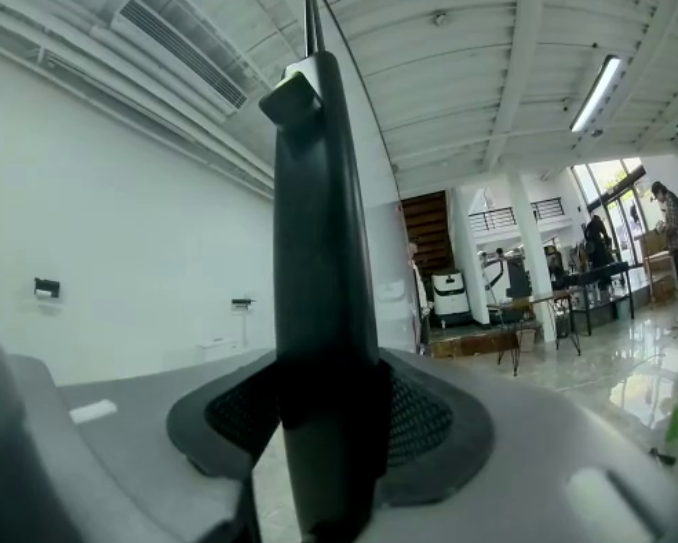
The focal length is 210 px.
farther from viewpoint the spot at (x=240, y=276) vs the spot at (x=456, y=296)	The spot at (x=456, y=296)
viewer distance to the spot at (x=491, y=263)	2.76 m
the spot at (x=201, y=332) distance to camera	1.59 m
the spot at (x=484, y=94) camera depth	1.41 m
